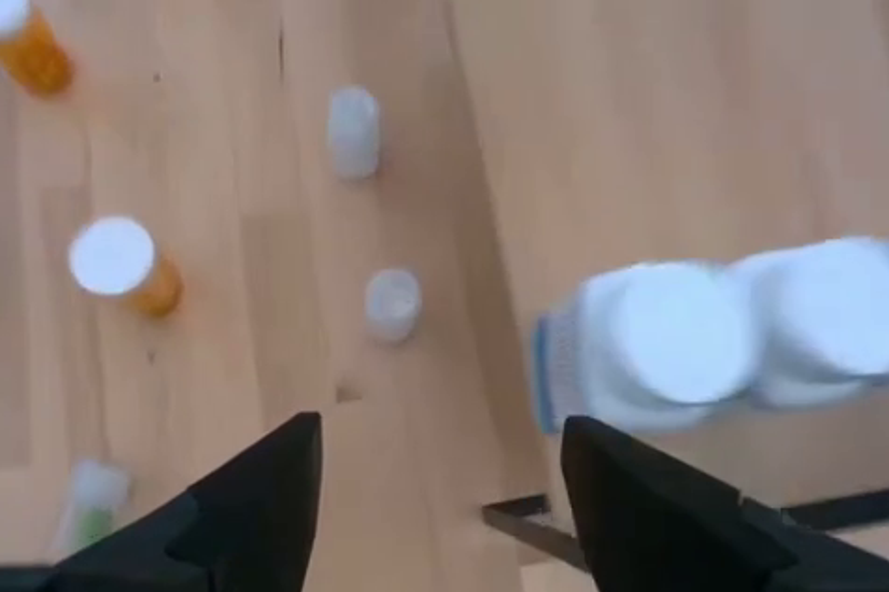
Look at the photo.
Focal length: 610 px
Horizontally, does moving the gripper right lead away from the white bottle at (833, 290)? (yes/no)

no

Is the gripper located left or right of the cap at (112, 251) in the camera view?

right

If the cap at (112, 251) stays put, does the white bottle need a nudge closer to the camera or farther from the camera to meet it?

farther

